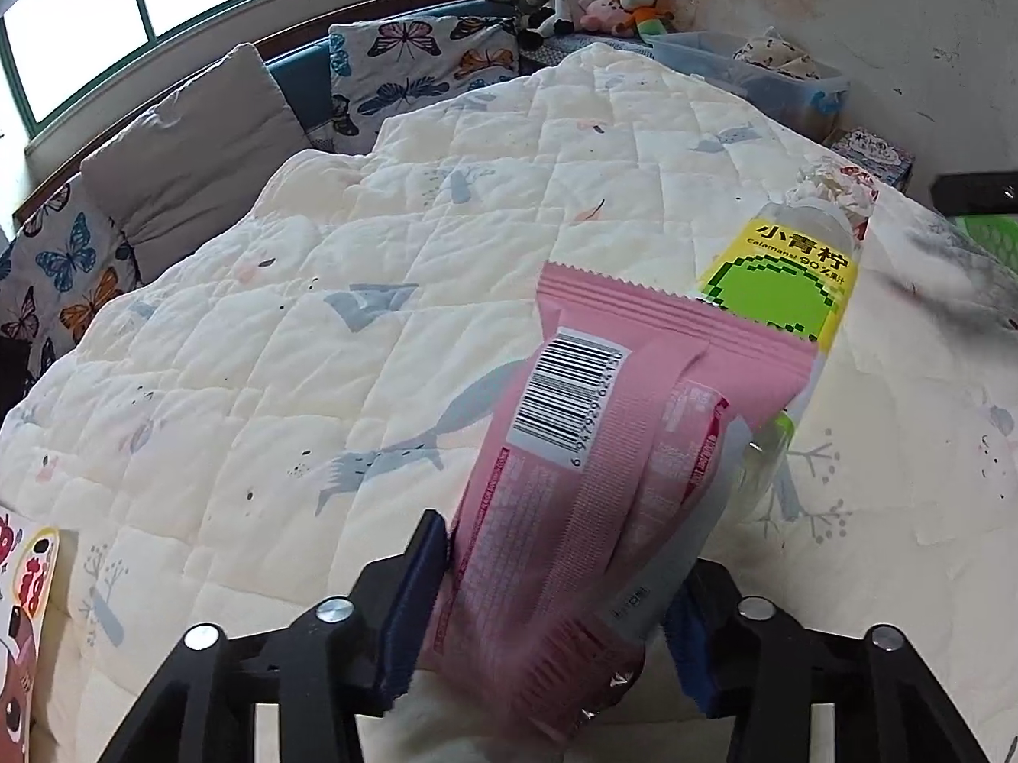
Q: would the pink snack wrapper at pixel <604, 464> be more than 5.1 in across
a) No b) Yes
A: a
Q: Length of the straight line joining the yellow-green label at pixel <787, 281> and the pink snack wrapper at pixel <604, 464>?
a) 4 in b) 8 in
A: a
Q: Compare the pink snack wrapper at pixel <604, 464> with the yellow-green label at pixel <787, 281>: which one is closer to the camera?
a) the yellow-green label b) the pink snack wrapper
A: b
